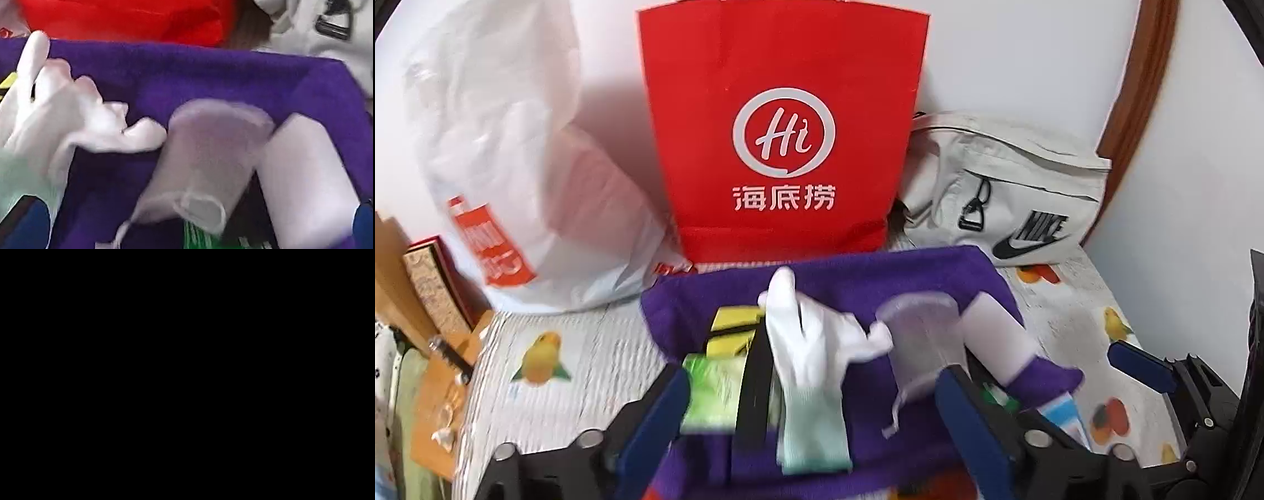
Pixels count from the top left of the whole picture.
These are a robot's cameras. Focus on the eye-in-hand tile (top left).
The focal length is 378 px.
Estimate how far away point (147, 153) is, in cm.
28.7
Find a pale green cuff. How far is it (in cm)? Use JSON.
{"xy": [10, 190], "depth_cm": 21.8}
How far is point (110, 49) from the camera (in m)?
0.326
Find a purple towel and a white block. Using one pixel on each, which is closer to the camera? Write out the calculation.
Purple towel: pixel (207, 76), depth ≈ 32.6 cm
White block: pixel (308, 186), depth ≈ 20.7 cm
Depths: 20.7 < 32.6
Closer: white block
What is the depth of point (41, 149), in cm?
23.2
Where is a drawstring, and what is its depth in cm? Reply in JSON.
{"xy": [207, 162], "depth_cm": 25.1}
